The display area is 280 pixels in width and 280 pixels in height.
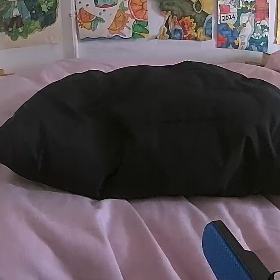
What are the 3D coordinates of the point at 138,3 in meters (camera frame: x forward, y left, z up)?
(0.773, -0.012, 0.455)

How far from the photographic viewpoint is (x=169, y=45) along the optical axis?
2.639 feet

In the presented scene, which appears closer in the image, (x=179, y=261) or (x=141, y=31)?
(x=179, y=261)

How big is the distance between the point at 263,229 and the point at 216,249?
92 mm

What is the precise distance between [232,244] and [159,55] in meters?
0.814

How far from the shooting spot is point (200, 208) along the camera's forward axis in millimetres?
176

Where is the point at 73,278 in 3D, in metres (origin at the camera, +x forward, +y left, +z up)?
(0.116, 0.032, -0.073)

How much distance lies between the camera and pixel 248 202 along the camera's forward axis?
0.188 metres

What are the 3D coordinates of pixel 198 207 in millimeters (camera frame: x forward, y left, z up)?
(177, -43, -48)

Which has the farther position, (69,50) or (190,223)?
(69,50)

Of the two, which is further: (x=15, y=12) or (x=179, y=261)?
(x=15, y=12)

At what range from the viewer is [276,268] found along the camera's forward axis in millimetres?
132

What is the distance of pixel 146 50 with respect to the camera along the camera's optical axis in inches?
33.12

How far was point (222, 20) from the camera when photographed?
73.5cm

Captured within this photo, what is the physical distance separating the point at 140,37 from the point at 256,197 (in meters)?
0.750

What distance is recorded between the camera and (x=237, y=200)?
0.618ft

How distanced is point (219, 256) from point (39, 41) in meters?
0.860

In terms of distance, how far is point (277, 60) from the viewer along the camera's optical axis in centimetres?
75.0

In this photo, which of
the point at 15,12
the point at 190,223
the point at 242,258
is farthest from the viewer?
the point at 15,12

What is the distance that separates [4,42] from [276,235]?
90.0 cm

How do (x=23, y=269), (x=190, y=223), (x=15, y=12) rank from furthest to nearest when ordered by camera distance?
(x=15, y=12) → (x=190, y=223) → (x=23, y=269)

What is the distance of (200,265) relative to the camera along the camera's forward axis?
13.3 centimetres

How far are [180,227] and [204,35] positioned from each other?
2.506 feet
